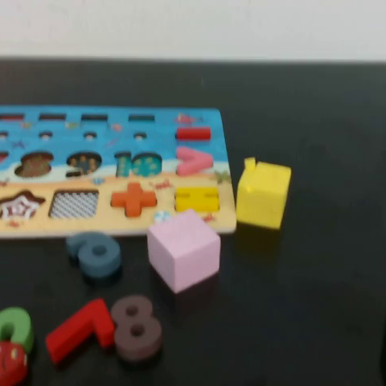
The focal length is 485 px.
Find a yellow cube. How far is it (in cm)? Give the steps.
Position in the image: (264, 194)
Edges: (256, 225), (268, 163)
Apparent size = sqrt((268 - 256)^2 + (225 - 163)^2) = 63 px
Real size: about 4.4 cm
Distance = focal length * real size / apparent size = 485 * 4.4 / 63 = 33.9 cm
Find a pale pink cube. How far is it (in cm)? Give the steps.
Position in the image: (184, 248)
Edges: (169, 217), (201, 282)
Apparent size = sqrt((201 - 169)^2 + (282 - 217)^2) = 72 px
Real size: about 4.3 cm
Distance = focal length * real size / apparent size = 485 * 4.3 / 72 = 29.0 cm
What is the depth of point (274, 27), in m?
0.594
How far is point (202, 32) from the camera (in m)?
0.592
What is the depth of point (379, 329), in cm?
26.9
